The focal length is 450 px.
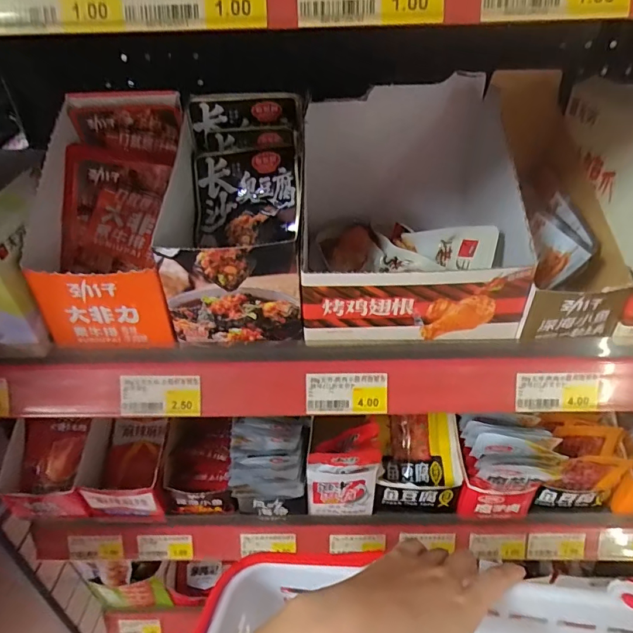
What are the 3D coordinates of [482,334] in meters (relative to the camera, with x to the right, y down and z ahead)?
(0.127, 0.014, 0.345)

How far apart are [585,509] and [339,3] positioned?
0.533 meters

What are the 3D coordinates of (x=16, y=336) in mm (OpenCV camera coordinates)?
(-218, 14, 330)

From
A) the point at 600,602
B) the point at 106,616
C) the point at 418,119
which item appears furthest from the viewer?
the point at 106,616

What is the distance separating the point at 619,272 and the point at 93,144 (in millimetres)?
426

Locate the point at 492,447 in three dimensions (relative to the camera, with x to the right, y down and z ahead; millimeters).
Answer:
(162, 121, 417)

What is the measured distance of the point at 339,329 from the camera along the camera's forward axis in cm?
34.2

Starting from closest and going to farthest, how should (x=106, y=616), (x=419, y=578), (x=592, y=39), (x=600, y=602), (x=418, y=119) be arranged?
(x=419, y=578) → (x=600, y=602) → (x=418, y=119) → (x=592, y=39) → (x=106, y=616)

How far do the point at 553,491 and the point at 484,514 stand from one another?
7.3cm

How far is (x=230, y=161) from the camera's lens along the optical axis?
1.220ft

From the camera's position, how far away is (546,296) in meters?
0.322

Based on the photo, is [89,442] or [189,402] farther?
[89,442]

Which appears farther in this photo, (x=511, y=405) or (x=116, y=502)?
(x=116, y=502)

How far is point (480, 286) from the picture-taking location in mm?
318

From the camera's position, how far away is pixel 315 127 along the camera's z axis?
39.9cm

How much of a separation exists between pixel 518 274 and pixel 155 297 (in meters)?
0.254

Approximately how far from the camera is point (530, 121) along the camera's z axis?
16.14 inches

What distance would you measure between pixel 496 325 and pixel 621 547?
1.113 feet

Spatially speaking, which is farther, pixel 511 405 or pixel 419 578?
pixel 511 405

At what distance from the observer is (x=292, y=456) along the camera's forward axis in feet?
1.514

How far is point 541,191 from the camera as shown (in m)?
0.415

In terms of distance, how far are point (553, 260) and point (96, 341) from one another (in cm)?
36.2

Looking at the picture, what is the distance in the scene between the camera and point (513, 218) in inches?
13.22
